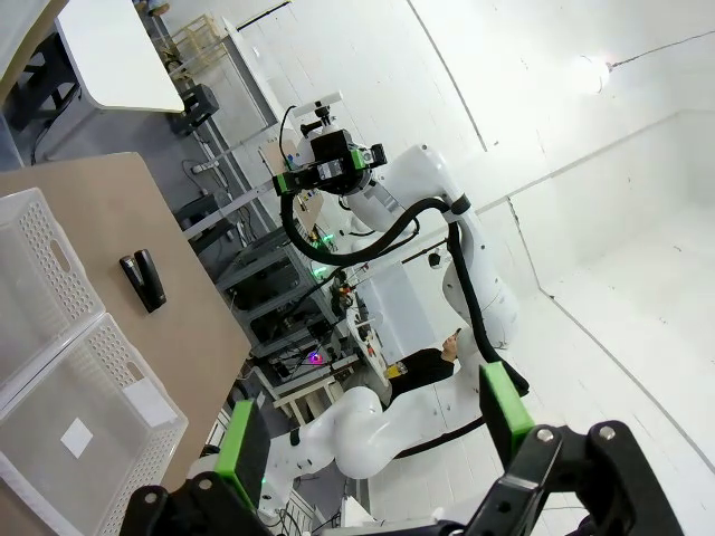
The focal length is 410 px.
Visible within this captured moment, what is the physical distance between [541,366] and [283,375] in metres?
2.01

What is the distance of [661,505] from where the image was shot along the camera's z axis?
6.2cm

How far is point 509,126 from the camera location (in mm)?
3260

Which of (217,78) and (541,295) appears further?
(541,295)

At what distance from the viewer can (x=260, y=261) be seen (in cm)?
244.1

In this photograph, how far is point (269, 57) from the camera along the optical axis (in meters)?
3.08

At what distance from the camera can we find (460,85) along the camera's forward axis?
3.14 m

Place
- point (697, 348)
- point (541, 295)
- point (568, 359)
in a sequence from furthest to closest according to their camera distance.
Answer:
point (541, 295)
point (568, 359)
point (697, 348)

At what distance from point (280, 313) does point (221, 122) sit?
1.76 metres

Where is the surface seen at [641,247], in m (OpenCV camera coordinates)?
(2.933, -0.296, 3.346)

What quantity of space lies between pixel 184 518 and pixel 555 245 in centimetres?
415.1

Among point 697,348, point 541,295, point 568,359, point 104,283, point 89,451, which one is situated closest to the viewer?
point 89,451

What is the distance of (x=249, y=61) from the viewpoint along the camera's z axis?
277.1cm

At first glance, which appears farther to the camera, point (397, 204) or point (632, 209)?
point (632, 209)

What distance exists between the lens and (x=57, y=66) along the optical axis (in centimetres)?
117.5

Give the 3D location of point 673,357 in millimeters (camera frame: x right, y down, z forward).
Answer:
(2209, 556, 2114)

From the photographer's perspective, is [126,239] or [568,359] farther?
[568,359]

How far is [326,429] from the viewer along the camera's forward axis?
85.1cm

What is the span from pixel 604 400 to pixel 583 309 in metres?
1.17

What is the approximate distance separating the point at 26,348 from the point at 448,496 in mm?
2596

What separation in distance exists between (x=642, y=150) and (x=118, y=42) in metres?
4.35

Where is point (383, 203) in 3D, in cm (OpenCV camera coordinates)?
(5.3, -11.6, 63.6)

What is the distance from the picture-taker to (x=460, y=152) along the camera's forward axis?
3.38m
